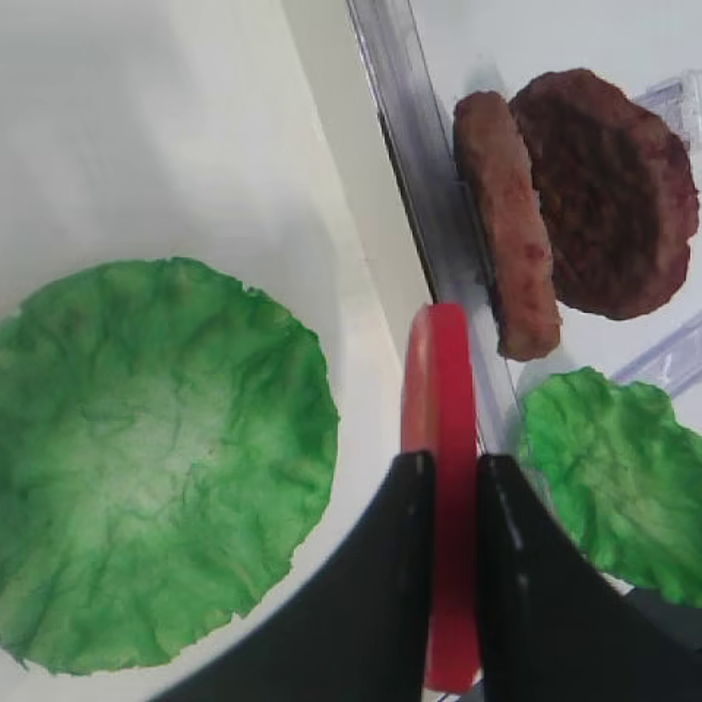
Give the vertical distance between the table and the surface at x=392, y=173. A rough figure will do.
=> Relative to the table, the height of the surface at x=392, y=173 is 2 cm.
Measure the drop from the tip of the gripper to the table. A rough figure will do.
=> The tool tip's height over the table is 14 cm.
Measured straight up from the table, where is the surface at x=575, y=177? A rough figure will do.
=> Relative to the table, the height of the surface at x=575, y=177 is 5 cm.
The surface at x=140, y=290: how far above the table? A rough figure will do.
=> Relative to the table, the height of the surface at x=140, y=290 is 2 cm.
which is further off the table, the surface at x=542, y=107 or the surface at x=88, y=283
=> The one that's higher is the surface at x=542, y=107.
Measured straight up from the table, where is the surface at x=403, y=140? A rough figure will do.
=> The surface at x=403, y=140 is 2 cm above the table.
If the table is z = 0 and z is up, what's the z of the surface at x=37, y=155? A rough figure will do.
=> Relative to the table, the height of the surface at x=37, y=155 is 0 cm.
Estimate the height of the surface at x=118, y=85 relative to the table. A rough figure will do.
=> Measured up from the table, the surface at x=118, y=85 is at 0 cm.
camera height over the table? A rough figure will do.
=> The lens's height over the table is 23 cm.
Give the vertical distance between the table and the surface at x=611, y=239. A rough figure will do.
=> Relative to the table, the height of the surface at x=611, y=239 is 6 cm.
